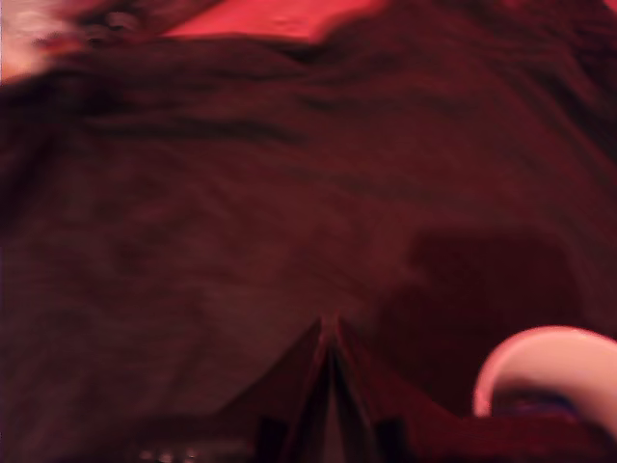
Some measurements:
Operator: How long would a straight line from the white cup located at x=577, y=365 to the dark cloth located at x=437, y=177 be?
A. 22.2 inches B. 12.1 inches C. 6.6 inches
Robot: C.
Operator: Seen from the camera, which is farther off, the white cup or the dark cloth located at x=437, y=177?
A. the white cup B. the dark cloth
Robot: B.
